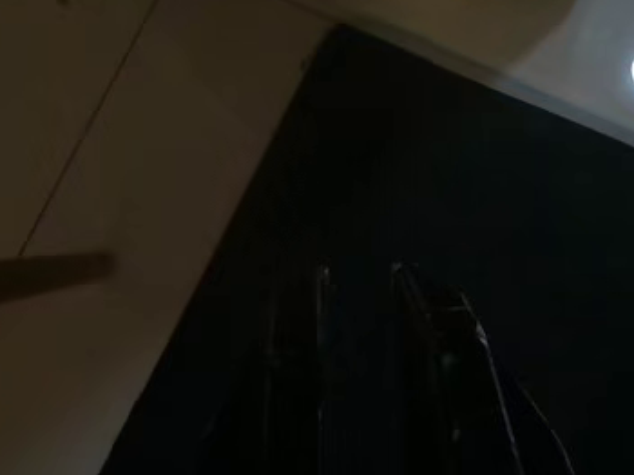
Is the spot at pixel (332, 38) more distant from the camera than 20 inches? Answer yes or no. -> Yes.
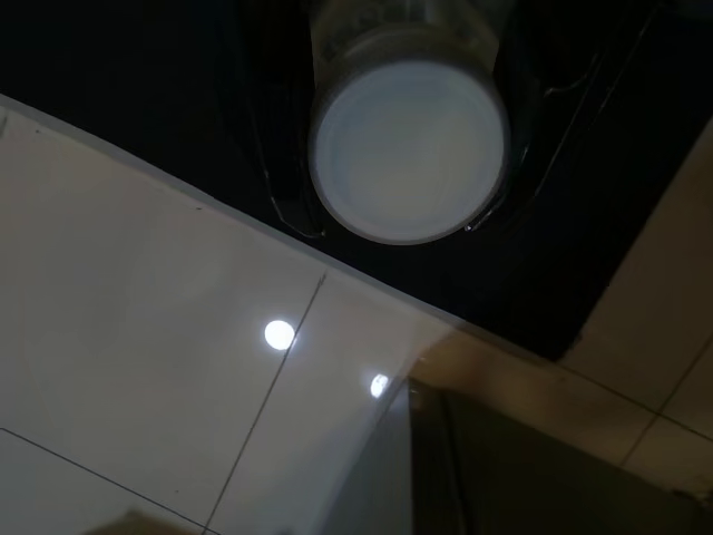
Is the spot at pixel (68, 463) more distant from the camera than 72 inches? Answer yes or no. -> No.
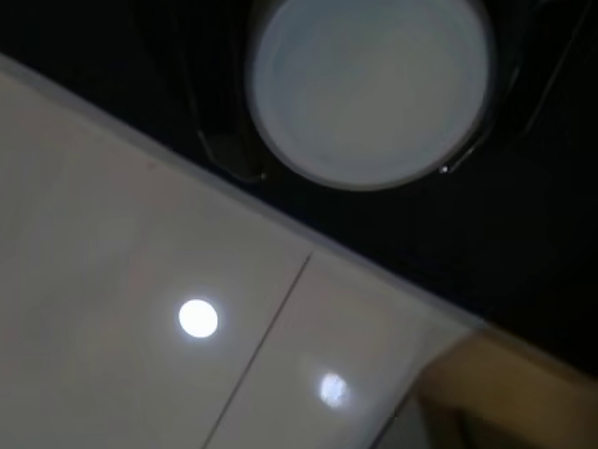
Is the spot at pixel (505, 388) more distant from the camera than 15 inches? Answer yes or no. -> Yes.
